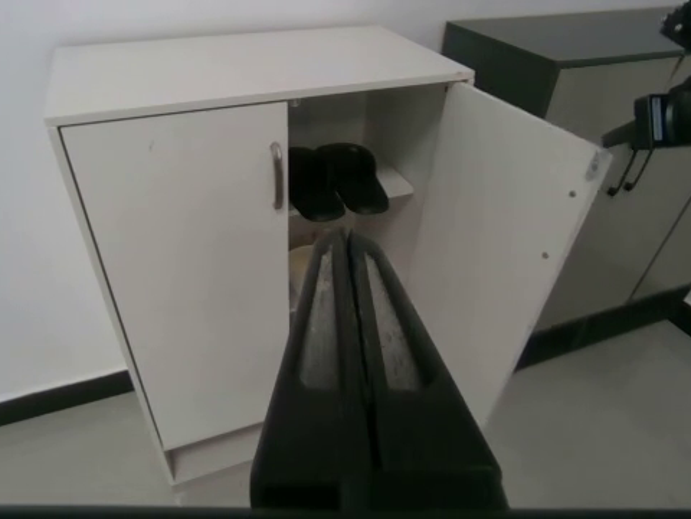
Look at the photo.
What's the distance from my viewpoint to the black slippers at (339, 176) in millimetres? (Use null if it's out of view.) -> 722 mm
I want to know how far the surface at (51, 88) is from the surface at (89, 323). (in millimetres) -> 537 mm
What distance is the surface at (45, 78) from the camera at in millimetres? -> 597 mm
